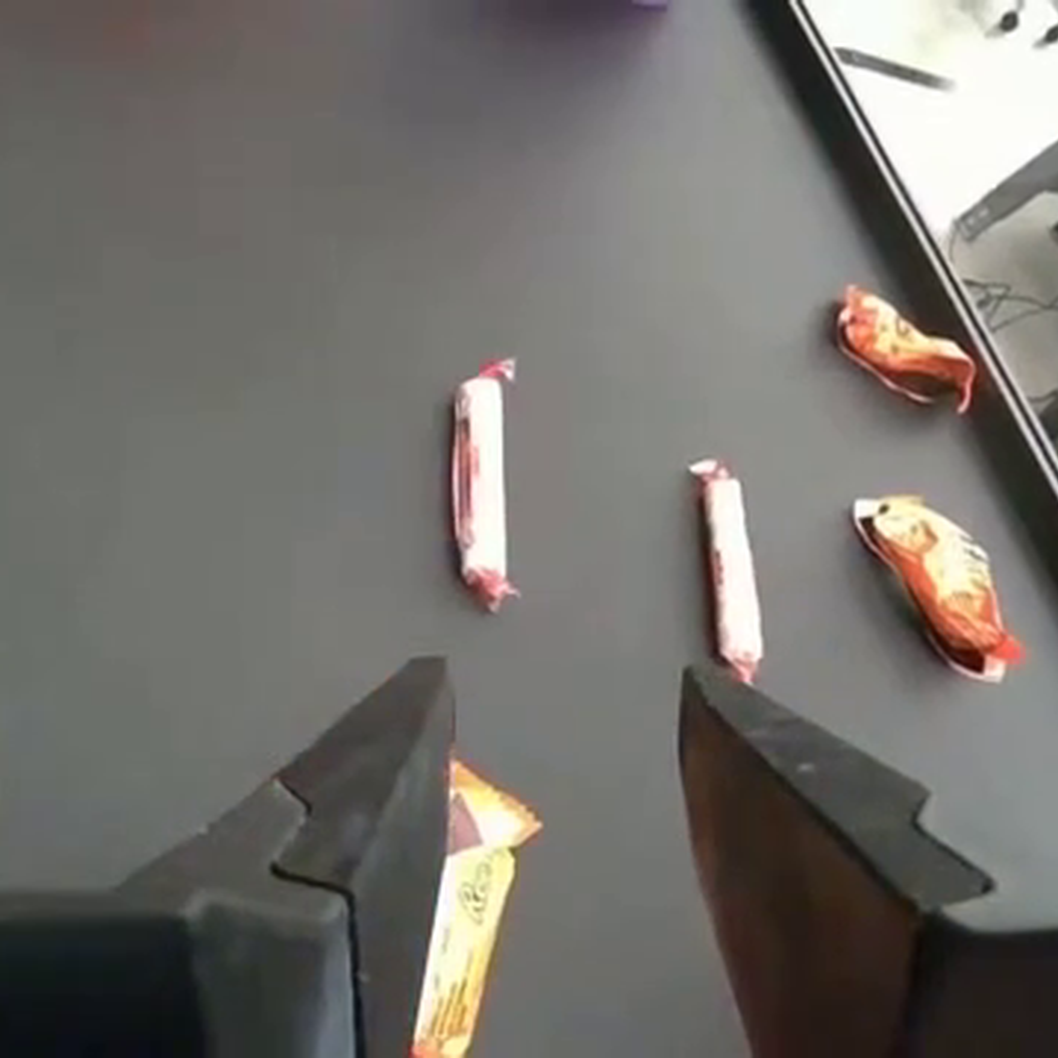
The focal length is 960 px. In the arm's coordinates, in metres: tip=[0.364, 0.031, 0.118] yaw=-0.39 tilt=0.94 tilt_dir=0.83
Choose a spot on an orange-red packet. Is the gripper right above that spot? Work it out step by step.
Orange-red packet: pixel (921, 365)
Spot straight below the gripper: (283, 868)
Gap right in the image ≈ 0.258 m
Gap up in the image ≈ 0.230 m
Image right, in the arm's axes = (cos(yaw), sin(yaw)) = (cos(-0.39), sin(-0.39)) = (0.925, -0.380)
Image up, in the arm's axes = (-sin(yaw), cos(yaw)) = (0.380, 0.925)
Move = gap right · image right + gap up · image up = 0.258 · (0.925, -0.380) + 0.230 · (0.380, 0.925) = (0.326, 0.115) m
Target = tip + move = (0.364, 0.031) + (0.326, 0.115) = (0.690, 0.146) m
Length of the move = √(0.326² + 0.115²) = 0.346 m
Lined up (within 0.02 m)? 0.346 ≥ 0.02, so no
